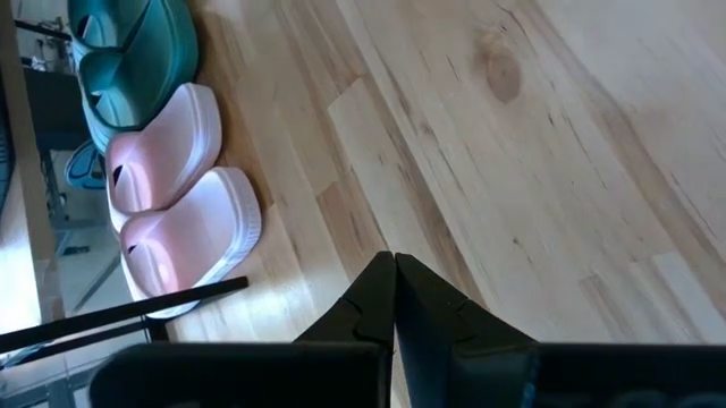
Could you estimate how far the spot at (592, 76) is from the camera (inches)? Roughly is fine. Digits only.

6

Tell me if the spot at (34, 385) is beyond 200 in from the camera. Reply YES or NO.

NO

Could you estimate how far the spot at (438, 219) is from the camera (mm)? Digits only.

217

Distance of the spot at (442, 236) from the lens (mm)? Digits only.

216

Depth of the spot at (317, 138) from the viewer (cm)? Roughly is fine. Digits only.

27

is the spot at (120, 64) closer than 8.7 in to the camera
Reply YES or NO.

NO

